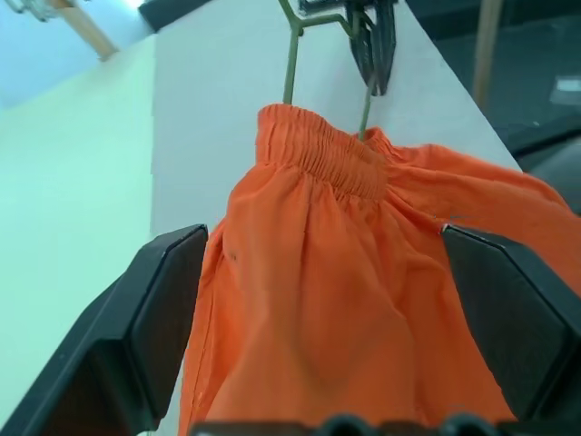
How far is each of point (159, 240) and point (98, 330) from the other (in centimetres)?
2.9

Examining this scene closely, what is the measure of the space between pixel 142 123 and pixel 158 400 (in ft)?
1.80

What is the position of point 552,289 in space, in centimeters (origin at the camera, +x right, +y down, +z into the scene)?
(5.0, 1.4, 6.8)

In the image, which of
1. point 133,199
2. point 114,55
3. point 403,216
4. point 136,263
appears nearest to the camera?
point 136,263

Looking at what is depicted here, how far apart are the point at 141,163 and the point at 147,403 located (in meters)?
0.49

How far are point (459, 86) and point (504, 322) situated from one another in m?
0.36

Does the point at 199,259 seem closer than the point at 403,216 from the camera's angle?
Yes

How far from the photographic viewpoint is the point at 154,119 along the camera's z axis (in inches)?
21.32

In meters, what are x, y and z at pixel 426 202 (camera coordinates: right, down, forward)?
(0.091, -0.011, 0.245)

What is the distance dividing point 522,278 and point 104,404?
3.24 inches

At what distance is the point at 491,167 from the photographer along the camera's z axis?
0.25 metres

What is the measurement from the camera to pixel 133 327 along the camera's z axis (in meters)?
0.06

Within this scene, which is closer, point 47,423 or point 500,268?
point 47,423

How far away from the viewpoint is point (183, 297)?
0.09 metres

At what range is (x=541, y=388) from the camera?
67 millimetres

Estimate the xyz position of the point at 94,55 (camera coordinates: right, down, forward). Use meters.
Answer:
(-0.406, -0.335, 0.730)

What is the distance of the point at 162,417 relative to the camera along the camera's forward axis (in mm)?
73

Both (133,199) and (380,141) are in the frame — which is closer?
(380,141)

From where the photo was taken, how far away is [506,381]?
7.6 centimetres

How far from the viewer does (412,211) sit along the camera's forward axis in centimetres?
23.9

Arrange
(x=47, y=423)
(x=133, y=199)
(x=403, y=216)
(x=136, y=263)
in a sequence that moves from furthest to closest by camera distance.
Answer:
1. (x=133, y=199)
2. (x=403, y=216)
3. (x=136, y=263)
4. (x=47, y=423)

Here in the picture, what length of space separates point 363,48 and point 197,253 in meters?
0.25

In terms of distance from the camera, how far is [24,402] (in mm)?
52
